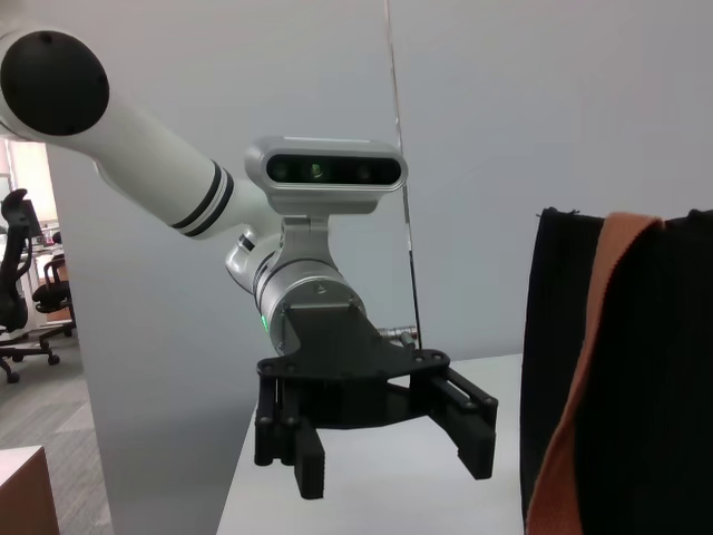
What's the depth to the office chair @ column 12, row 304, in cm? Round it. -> approximately 401 centimetres
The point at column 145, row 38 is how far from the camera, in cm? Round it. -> approximately 74 centimetres
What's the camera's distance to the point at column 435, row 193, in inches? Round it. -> approximately 31 inches
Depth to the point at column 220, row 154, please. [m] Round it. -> approximately 0.77 metres
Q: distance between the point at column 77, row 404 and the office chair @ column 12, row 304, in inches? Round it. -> approximately 52 inches
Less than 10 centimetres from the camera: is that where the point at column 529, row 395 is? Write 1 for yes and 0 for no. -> 0
